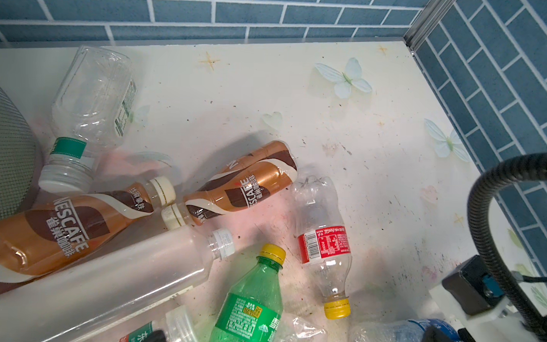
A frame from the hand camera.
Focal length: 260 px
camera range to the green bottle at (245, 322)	24 centimeters
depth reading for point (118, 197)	28 centimeters
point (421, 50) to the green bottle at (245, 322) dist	72 centimeters
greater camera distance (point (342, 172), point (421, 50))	Point (421, 50)
